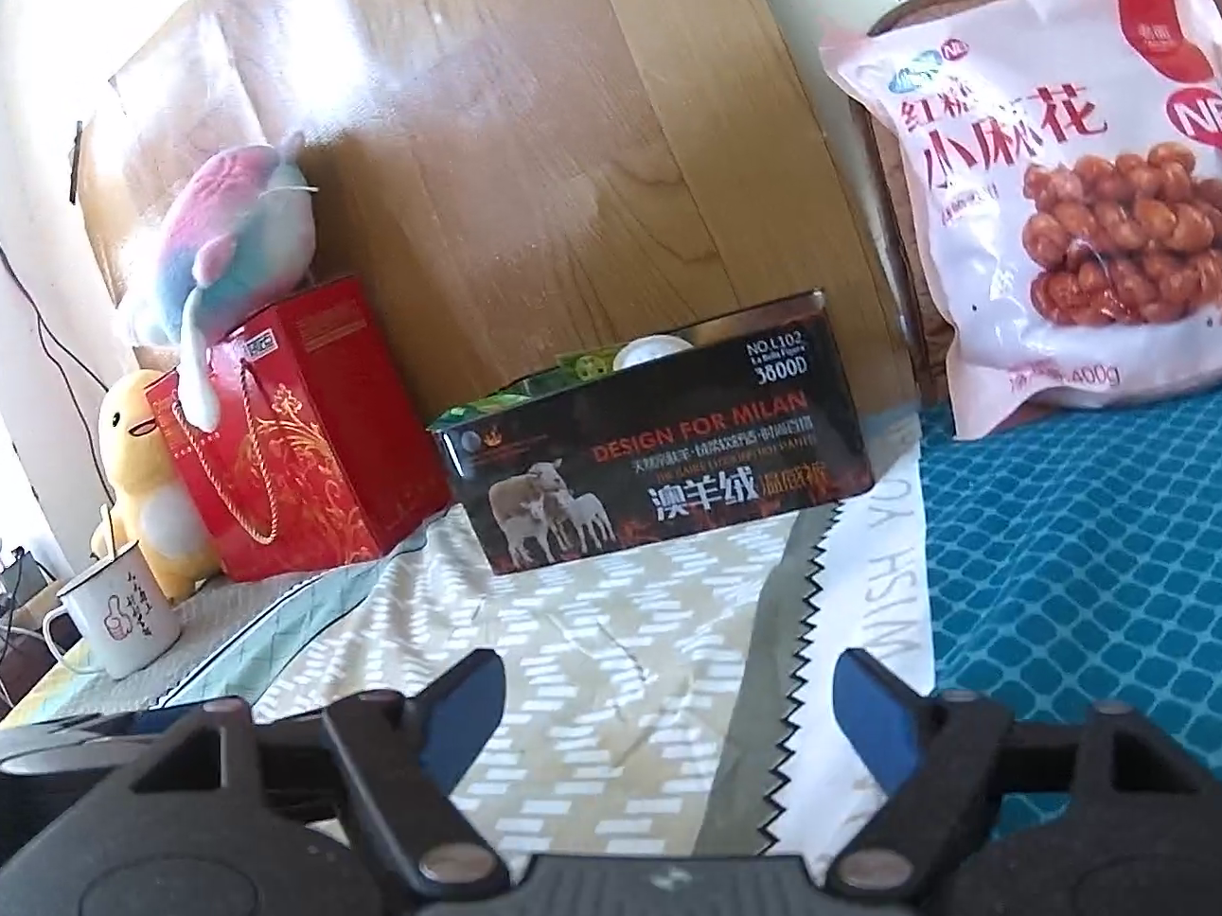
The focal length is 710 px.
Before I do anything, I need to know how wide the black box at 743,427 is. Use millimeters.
81
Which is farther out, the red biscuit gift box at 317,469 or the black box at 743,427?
red biscuit gift box
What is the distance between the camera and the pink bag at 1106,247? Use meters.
0.243
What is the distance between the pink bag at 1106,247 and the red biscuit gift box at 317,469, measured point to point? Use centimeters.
49.1
